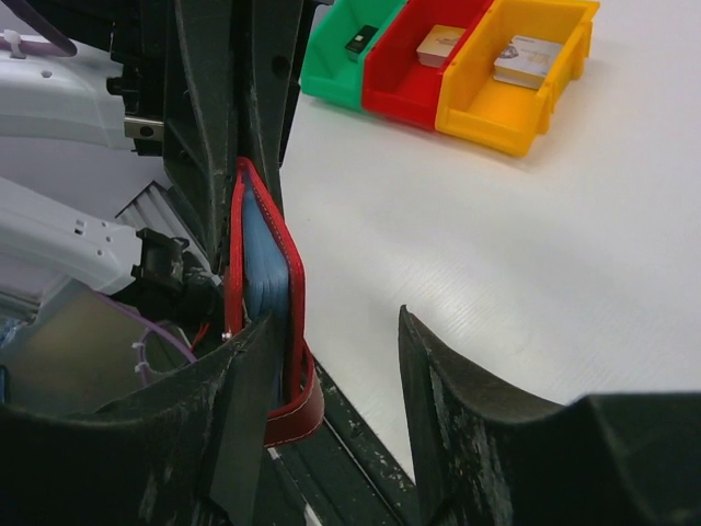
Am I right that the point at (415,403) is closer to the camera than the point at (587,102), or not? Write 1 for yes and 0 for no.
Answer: 1
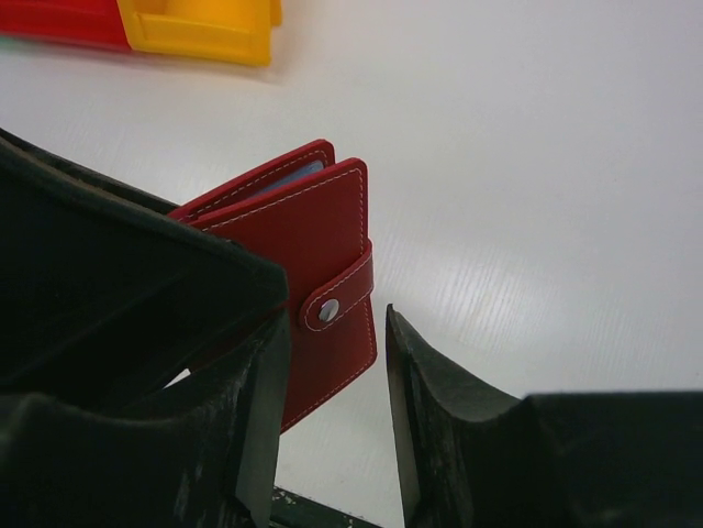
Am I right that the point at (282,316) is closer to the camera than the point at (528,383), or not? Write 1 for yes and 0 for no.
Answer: 1
